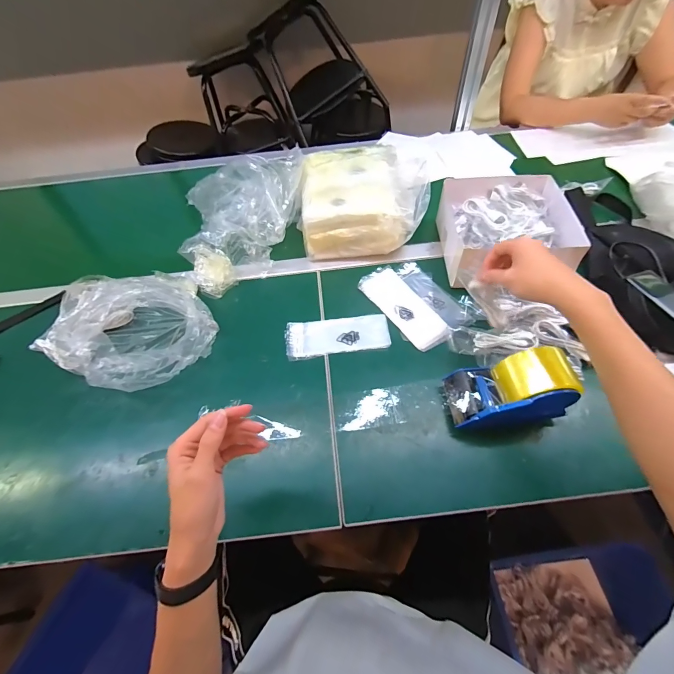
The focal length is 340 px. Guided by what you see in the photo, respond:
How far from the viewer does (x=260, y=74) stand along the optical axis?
4.366ft

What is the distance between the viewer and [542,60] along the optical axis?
1018 mm

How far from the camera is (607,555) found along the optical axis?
3.225ft

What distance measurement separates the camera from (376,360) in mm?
558

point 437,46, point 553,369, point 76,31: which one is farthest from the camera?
point 437,46

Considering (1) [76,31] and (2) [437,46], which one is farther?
(2) [437,46]

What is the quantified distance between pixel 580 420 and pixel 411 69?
1.860 meters

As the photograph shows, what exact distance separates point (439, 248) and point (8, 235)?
137.6cm

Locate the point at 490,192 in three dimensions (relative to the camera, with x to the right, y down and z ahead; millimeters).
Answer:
(304, -286, 679)

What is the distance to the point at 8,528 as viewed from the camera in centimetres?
45.7

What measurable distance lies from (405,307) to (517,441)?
27.0 centimetres

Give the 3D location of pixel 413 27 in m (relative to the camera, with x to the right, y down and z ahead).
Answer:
(0.346, -1.410, 1.562)

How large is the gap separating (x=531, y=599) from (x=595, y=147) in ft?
4.113

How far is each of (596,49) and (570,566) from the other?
1570mm

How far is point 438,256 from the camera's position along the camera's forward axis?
0.683 meters

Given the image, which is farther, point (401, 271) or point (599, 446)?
point (401, 271)

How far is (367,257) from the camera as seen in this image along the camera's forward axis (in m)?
0.691

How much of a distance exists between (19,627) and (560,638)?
158.8cm

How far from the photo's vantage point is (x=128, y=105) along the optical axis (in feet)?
5.310

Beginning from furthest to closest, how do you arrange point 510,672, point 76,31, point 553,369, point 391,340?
1. point 76,31
2. point 391,340
3. point 553,369
4. point 510,672

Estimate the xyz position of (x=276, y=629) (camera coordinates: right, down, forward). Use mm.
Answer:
(-84, 407, 478)

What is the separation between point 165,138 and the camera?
5.142 ft

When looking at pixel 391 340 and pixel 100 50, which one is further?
pixel 100 50
